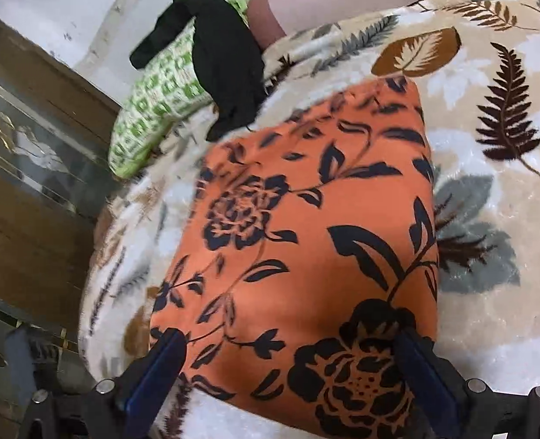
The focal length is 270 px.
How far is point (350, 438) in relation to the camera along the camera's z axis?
92 mm

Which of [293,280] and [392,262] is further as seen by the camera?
[293,280]

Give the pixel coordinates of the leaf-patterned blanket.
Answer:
(521, 216)

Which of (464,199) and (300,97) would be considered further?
(300,97)

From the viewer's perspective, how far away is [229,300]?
6.57 inches

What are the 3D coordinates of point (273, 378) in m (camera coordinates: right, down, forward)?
(0.001, 0.085, 0.126)

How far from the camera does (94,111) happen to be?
0.97m

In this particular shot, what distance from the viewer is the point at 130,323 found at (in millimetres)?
336

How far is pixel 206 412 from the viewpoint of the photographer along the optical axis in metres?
0.19

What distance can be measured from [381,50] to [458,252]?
33.4 cm

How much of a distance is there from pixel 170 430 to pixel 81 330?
0.50 metres

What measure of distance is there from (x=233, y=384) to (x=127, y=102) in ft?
2.28

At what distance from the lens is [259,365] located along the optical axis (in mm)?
134

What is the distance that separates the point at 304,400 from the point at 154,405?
0.254 feet

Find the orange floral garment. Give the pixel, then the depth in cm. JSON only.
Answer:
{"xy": [309, 259], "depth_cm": 14.6}

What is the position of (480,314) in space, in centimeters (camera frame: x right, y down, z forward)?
(12.4, 5.2, 11.4)

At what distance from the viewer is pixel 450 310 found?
5.07 inches

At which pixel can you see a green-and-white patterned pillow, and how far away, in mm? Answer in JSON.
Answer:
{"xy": [157, 98], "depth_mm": 530}

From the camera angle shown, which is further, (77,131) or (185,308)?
(77,131)

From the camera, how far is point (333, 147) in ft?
0.59
